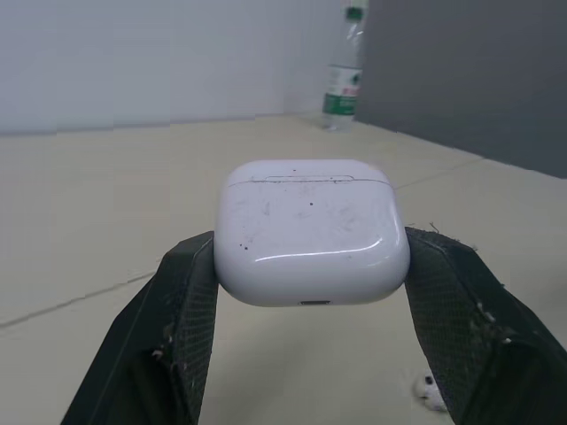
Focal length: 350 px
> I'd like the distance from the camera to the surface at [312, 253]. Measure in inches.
Around 3.3 in.
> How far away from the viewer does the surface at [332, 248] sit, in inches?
3.3 in, roughly.
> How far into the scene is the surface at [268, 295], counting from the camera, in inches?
It's about 3.3 in away.
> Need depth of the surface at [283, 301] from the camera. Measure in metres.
The camera is 0.086 m from the surface at [283, 301].
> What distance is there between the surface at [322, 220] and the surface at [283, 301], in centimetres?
Approximately 2.3 cm.
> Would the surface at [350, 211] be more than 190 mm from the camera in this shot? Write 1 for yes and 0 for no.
0
